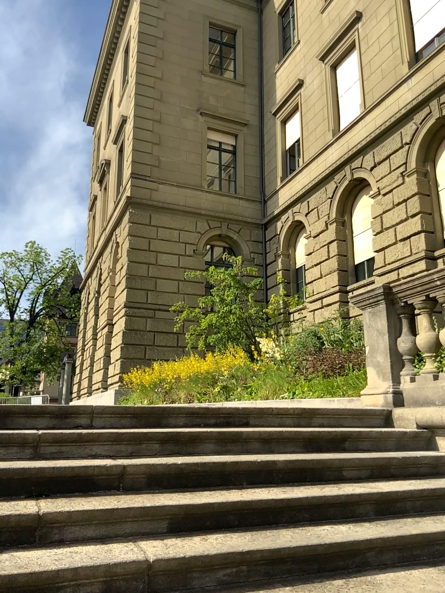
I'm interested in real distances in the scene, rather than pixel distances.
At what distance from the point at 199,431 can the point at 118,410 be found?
0.56 meters

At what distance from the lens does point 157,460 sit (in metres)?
2.64

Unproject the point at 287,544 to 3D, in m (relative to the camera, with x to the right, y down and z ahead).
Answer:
(0.29, 1.12, 2.17)

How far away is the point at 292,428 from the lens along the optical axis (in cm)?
342

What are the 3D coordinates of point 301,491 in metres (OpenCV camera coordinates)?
(0.44, 1.10, 2.70)

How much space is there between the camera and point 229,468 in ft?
9.17

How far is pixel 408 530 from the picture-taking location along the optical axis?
2379 millimetres

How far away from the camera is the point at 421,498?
283cm

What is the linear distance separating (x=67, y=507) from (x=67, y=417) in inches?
36.7

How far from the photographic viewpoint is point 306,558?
2205 millimetres

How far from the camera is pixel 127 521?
2193 mm

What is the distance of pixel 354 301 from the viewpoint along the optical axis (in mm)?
4824

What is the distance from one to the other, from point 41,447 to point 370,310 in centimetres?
313

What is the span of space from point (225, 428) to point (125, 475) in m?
0.86

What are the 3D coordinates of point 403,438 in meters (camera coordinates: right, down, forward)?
(1.33, 1.08, 3.61)

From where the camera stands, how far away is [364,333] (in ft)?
15.5
